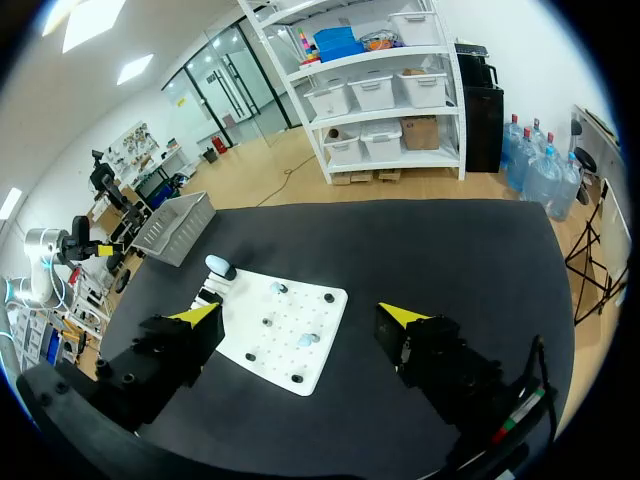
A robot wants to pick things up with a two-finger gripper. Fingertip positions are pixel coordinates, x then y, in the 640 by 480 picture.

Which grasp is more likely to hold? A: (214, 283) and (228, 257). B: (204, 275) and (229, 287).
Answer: A

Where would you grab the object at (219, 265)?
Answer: [[218, 281], [228, 260]]

